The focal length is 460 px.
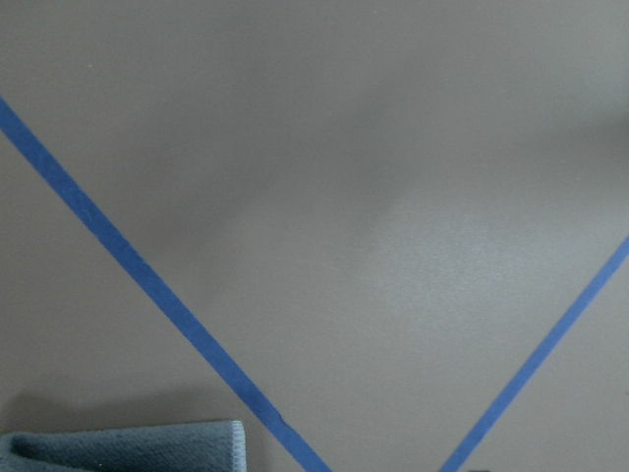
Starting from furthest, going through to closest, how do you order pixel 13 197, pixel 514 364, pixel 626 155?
pixel 626 155, pixel 514 364, pixel 13 197

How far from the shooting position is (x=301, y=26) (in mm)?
261

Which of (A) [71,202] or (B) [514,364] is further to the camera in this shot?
(B) [514,364]

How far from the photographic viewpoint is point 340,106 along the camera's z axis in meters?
0.265

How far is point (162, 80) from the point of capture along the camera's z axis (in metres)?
0.238

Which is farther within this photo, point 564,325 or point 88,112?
point 564,325

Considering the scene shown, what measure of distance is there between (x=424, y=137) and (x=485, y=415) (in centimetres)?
17.4

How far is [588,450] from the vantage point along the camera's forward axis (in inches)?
11.70

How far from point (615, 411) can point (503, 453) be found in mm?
92

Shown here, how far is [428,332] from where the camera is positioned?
0.889ft

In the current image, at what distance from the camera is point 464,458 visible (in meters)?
0.272

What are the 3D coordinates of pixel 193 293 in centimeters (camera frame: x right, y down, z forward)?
(-6.3, 2.9, 23.5)

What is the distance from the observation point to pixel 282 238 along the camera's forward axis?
0.821 feet

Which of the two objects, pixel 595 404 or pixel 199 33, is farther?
pixel 595 404

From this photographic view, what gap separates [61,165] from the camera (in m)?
0.222

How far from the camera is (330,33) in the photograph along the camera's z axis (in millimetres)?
266

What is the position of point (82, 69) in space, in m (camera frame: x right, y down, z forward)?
(-0.116, -0.084, 0.227)

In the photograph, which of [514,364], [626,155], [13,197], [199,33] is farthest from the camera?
[626,155]

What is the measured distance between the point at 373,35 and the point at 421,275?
0.147 m

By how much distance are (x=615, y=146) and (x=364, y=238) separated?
0.204 m

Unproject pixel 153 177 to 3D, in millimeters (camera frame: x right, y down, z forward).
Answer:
(-82, -31, 234)

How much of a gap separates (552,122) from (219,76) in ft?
0.725

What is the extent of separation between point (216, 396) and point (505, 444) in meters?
0.180
